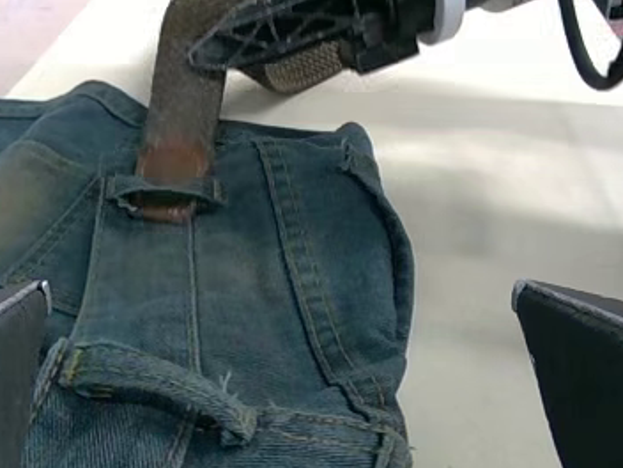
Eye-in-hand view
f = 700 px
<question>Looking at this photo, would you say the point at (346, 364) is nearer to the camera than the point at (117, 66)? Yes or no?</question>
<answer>yes</answer>
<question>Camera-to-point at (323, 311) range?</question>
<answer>26.3 cm</answer>
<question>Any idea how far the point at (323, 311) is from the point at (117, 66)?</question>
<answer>26.7 cm</answer>
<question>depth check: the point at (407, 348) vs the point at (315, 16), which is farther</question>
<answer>the point at (315, 16)</answer>
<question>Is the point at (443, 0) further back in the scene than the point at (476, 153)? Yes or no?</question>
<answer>no</answer>
